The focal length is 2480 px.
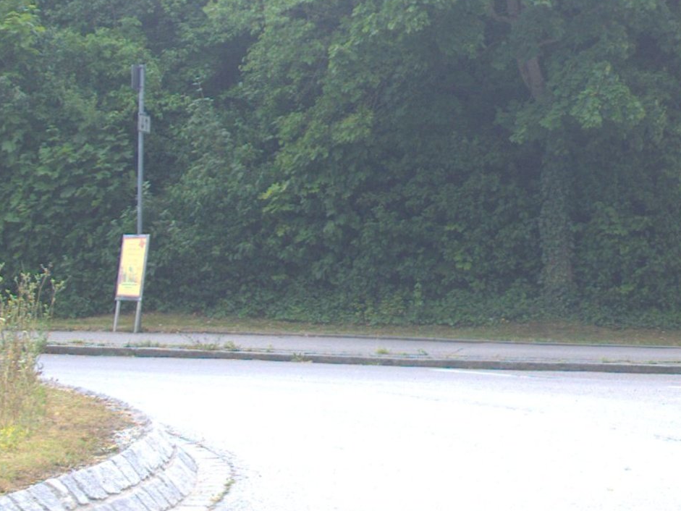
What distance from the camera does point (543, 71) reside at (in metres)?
31.8

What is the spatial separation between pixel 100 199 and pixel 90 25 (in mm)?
3397

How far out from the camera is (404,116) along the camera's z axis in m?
32.1

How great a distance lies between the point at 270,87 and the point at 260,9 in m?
2.12

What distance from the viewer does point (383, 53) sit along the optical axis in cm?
3005

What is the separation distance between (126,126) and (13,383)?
2034cm

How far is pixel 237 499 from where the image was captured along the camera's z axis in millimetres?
12073

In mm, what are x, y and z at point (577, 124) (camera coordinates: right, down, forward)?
(2835, -1557, 29483)

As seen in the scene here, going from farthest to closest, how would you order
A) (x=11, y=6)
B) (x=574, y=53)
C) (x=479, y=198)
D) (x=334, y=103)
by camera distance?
(x=11, y=6) → (x=334, y=103) → (x=479, y=198) → (x=574, y=53)

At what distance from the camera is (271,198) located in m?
32.4

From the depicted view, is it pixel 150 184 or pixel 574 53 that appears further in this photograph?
pixel 150 184

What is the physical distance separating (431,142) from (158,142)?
4.31 m

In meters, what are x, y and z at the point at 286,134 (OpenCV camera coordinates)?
(-0.71, -1.60, 33.13)

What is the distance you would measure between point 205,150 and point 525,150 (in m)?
4.65

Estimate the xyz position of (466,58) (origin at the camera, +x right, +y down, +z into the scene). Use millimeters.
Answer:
(1525, -2361, 29983)

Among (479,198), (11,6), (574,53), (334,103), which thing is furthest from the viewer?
(11,6)

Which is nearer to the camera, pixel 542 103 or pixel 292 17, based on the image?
pixel 292 17

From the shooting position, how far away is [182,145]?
34.2 metres

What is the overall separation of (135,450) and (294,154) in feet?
70.6

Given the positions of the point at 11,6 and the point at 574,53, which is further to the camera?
the point at 11,6

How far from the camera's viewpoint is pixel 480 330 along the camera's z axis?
3131 cm

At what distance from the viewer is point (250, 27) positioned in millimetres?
34697

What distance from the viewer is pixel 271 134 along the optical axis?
33.7 metres
